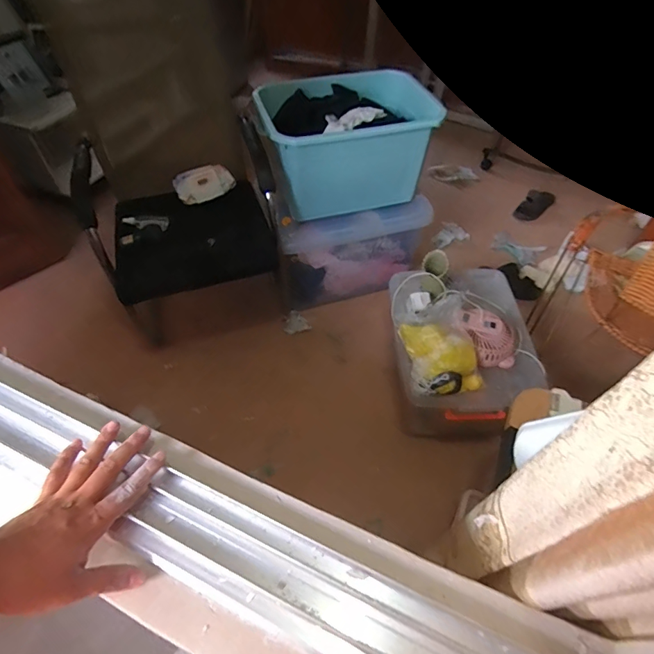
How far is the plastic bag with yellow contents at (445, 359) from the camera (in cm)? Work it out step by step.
Opposite edges: (398, 327), (482, 386)
Actual span ≈ 26.7 cm
Span in the image = sqrt((482 - 398)^2 + (386 - 327)^2) = 103 px
Focal length ≈ 420 px
Depth = focal length * actual span / span in the image = 420 * 26.7 / 103 = 108.9 cm
